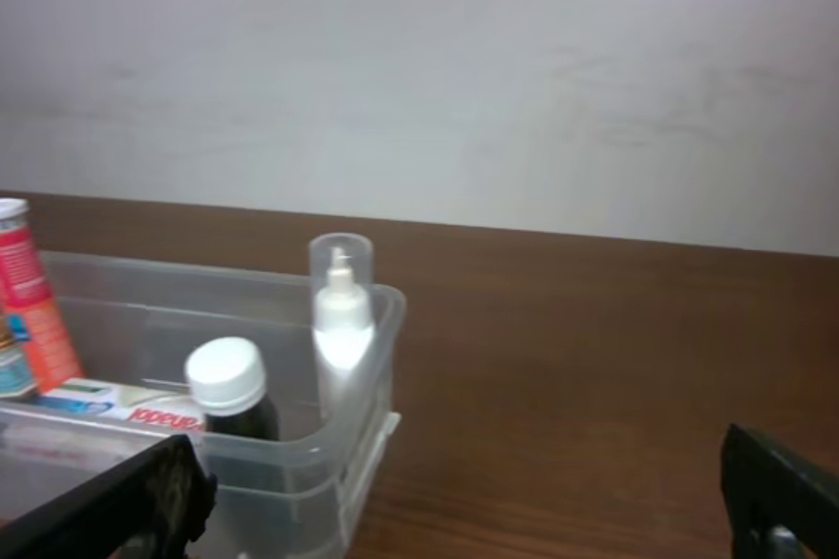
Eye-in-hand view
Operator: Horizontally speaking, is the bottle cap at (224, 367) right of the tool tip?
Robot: no
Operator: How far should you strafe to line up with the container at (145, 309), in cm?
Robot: From here, 20.1 cm left.
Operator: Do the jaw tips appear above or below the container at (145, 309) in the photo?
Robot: The jaw tips appear below the container at (145, 309) in the photo.
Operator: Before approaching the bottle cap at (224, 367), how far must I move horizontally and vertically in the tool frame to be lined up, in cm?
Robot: Shift 9.2 cm left and 5.1 cm down.
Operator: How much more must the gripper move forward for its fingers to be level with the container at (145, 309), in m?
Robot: 0.227 m or so.
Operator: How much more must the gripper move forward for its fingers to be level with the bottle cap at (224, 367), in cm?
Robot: The bottle cap at (224, 367): 10.5 cm.
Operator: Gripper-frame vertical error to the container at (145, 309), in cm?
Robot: Move 9.0 cm down.
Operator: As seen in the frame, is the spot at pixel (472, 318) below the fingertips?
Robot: No.
